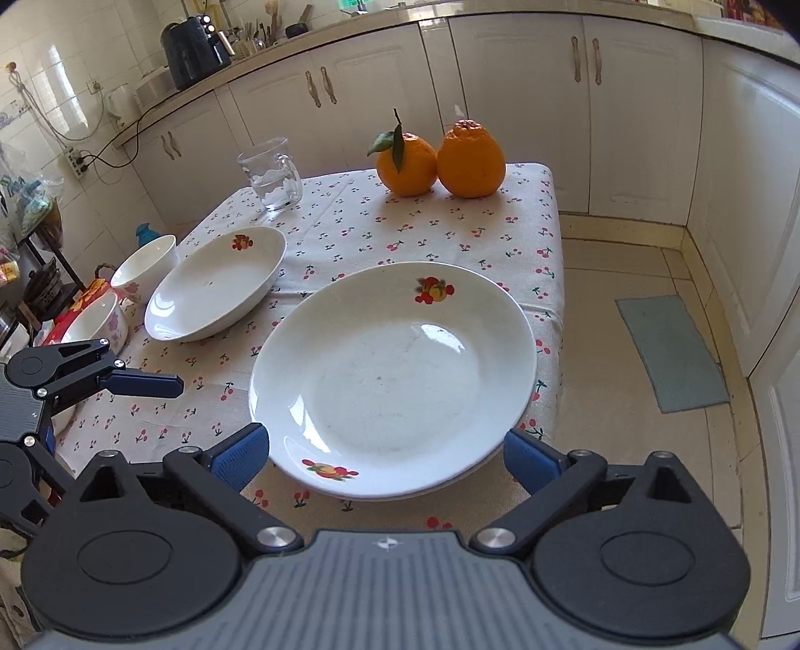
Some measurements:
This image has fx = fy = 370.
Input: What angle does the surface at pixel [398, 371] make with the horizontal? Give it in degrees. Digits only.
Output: 16
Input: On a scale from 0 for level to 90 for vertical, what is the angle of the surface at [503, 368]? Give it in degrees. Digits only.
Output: 45
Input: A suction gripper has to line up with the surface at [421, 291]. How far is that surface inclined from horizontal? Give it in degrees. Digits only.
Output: 44
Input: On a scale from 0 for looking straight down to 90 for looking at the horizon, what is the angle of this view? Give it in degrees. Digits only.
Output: 47
